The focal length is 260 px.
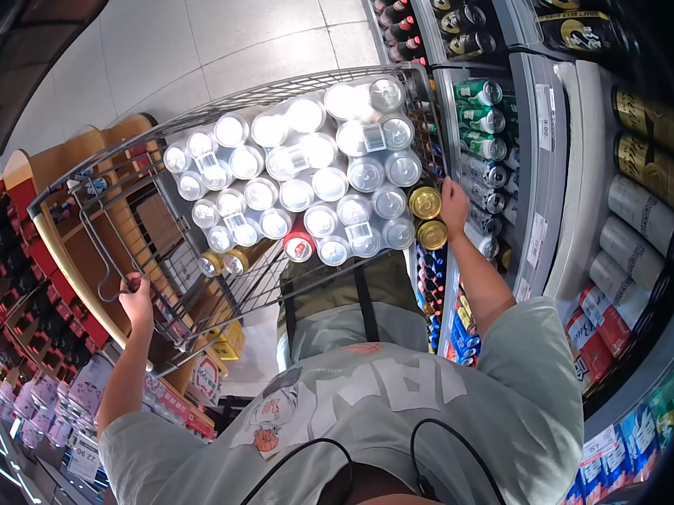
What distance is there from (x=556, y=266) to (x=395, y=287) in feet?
1.313

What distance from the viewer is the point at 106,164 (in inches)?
25.60

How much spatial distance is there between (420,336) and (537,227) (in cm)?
34.6

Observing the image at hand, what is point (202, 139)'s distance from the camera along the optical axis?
38.5 centimetres

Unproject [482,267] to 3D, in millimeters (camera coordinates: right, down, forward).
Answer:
(256, 24, 402)

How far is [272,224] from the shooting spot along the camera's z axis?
1.597 feet

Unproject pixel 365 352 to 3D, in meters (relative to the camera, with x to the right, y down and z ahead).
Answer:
(0.046, 0.153, 0.375)

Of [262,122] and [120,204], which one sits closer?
[262,122]

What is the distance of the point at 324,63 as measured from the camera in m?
0.914

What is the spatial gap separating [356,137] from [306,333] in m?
0.442

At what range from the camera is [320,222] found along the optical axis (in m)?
0.478

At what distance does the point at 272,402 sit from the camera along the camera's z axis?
263 millimetres

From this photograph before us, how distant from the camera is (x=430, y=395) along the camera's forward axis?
20.9 cm

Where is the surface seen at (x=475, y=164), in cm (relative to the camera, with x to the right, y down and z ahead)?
(35.0, -22.2, 55.5)

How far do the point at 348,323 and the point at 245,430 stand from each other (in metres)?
0.369

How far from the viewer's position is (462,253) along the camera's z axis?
17.90 inches

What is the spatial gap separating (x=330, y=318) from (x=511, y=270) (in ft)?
1.394

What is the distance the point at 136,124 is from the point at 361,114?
1153 millimetres

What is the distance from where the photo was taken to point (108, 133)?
791 millimetres
